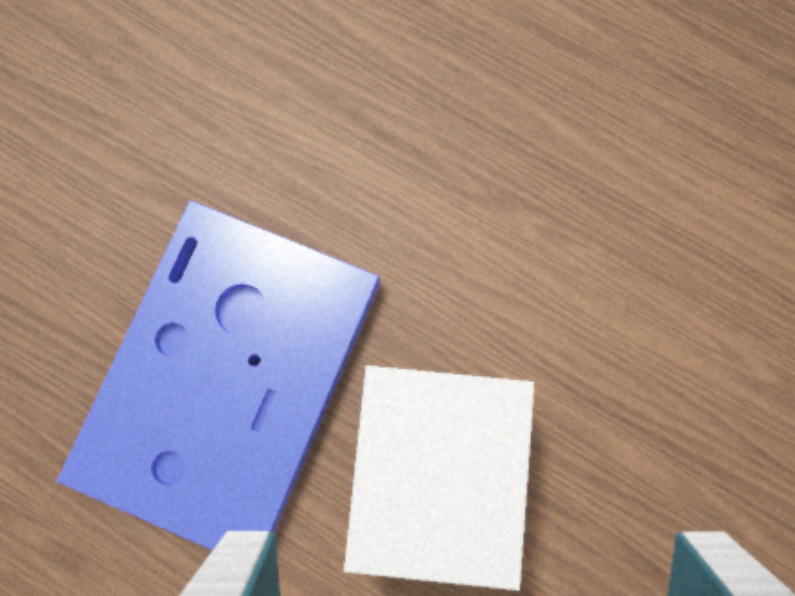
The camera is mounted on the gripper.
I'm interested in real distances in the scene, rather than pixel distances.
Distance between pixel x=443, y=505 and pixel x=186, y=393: 0.13 m
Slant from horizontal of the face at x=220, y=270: 0°
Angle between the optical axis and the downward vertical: 12°
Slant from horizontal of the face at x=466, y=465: 0°
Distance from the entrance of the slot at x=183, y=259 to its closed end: 0.01 m
